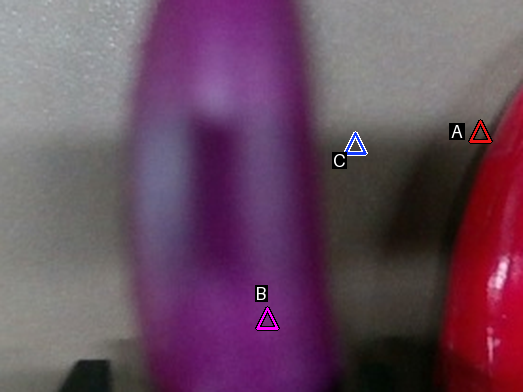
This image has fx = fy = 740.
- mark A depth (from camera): 0.17 meters.
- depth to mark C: 0.17 meters.
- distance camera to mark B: 0.13 meters.
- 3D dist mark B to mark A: 0.07 meters.
